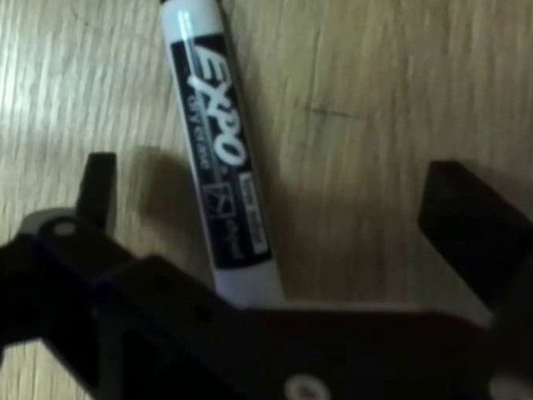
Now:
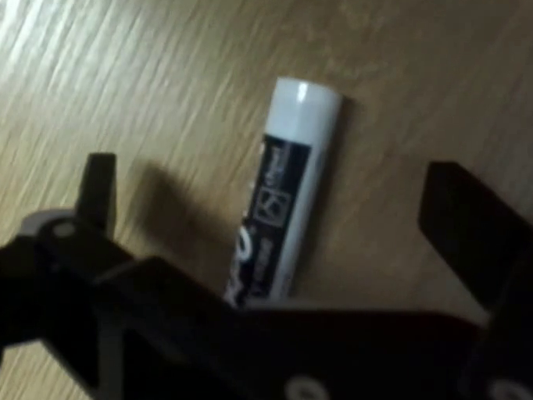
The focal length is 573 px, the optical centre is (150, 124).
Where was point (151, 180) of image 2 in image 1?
moved
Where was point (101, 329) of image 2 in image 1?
on the gripper
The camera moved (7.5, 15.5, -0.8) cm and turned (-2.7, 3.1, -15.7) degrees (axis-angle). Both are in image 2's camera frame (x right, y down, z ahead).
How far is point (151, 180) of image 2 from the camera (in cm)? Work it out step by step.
Same point in image 1: it moved, so can't triangulate
Estimated depth ≈ 18.1 cm
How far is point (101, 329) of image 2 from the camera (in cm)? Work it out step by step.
Same point in image 1: it moves with the camera, so can't triangulate
Estimated depth ≈ 9.8 cm
